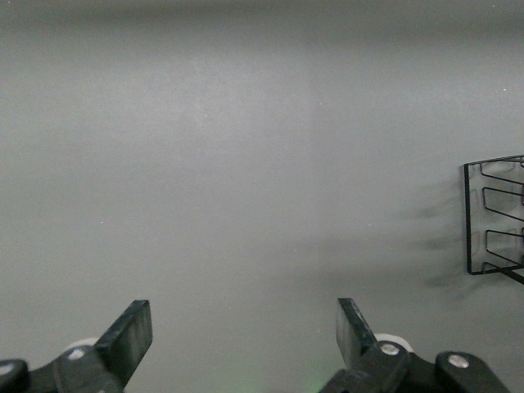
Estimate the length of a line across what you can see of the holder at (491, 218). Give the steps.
Actual size ≈ 23.0 cm
Edges: (492, 159), (492, 273)
Apparent size = 273 - 159 = 114 px
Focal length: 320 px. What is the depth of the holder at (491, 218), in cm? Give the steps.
Distance = focal length × actual size / apparent size = 320 × 23.0 / 114 = 64.6 cm
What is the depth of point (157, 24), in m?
0.59
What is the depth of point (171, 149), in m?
0.62
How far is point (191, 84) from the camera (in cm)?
60.6
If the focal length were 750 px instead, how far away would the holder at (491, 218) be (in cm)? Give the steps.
Distance = focal length × actual size / apparent size = 750 × 23.0 / 114 = 151.3 cm
